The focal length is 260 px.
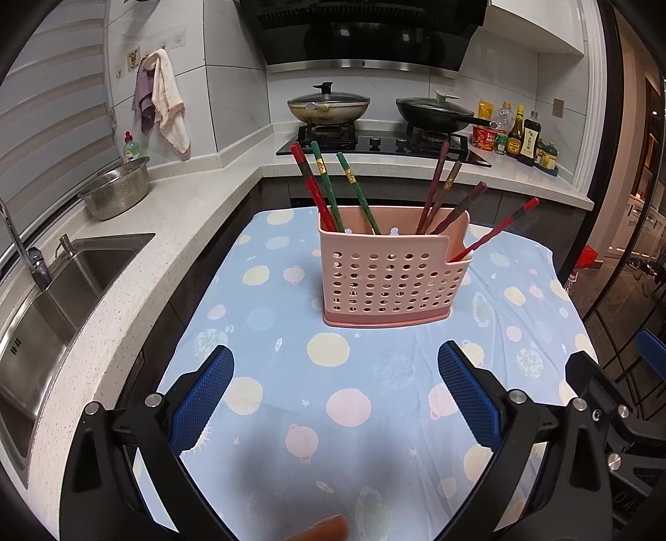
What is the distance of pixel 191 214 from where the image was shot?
48.4 centimetres

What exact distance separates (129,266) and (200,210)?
20.2 cm

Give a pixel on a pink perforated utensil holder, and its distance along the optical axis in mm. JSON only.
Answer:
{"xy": [393, 275], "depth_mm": 278}

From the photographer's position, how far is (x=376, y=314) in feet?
1.062

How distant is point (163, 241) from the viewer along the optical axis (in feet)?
1.336

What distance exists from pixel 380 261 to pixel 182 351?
11.36 inches

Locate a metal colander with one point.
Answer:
[117,189]

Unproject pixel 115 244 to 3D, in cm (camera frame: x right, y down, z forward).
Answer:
(-49.7, -5.9, 42.3)

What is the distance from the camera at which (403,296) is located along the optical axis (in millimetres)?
303

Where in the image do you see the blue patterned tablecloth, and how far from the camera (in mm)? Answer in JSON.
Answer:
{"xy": [291, 375], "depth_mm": 283}

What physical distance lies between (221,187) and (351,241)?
0.485 meters

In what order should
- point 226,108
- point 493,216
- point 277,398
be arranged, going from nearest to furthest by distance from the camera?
point 277,398
point 226,108
point 493,216

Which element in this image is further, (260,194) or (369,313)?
(260,194)

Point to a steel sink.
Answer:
(54, 300)

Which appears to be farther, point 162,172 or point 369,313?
point 162,172

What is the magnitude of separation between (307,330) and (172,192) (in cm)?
59.4

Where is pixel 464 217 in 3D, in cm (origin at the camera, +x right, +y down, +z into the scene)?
(16.6, -6.7, 28.9)

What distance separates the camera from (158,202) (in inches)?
22.11

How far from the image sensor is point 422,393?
0.259 m

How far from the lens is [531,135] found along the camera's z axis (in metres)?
0.760

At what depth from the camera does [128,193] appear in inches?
21.13
